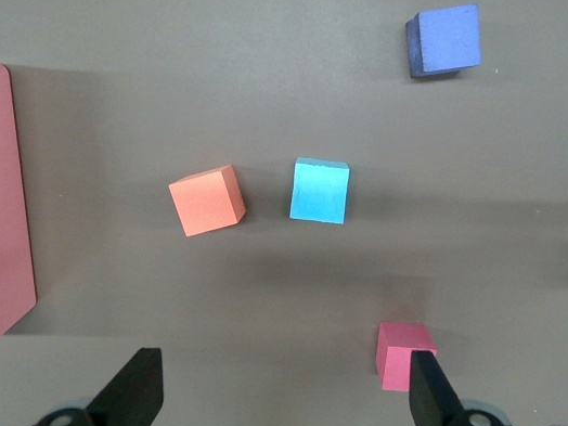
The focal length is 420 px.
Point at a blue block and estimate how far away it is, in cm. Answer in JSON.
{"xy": [444, 34], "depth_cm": 41.6}
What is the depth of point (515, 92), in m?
0.485
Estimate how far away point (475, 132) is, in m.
0.495
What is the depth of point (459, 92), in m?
0.485
